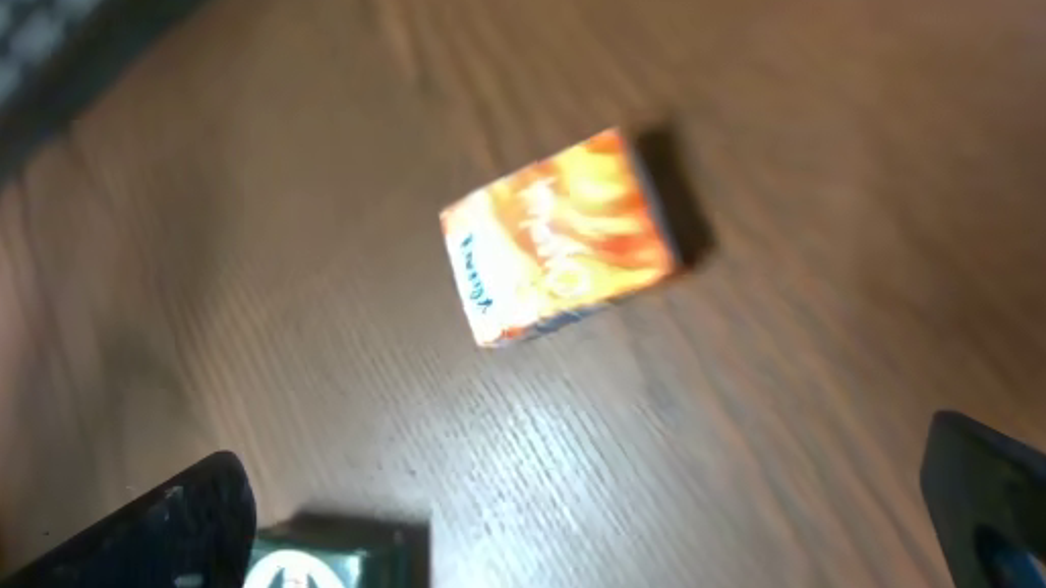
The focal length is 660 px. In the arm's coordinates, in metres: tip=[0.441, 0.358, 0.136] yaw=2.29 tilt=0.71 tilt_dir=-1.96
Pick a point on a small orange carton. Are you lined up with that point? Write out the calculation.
Small orange carton: at (558, 241)
Going straight down, the gripper lands at: (709, 430)
Error right in the image ≈ -0.042 m
Error up in the image ≈ 0.060 m
Image right, in the arm's axes = (cos(yaw), sin(yaw)) = (cos(2.29), sin(2.29)) = (-0.659, 0.752)
Image up, in the arm's axes = (-sin(yaw), cos(yaw)) = (-0.752, -0.659)
Move = error right · image right + error up · image up = -0.042 · (-0.659, 0.752) + 0.060 · (-0.752, -0.659) = (-0.017, -0.071) m
New position = tip + move = (0.441, 0.358) + (-0.017, -0.071) = (0.424, 0.287) m
Distance to move = √((-0.017)² + (-0.071)²) = 0.073 m
Lined up (within 0.02 m)? 0.073 ≥ 0.02, so no
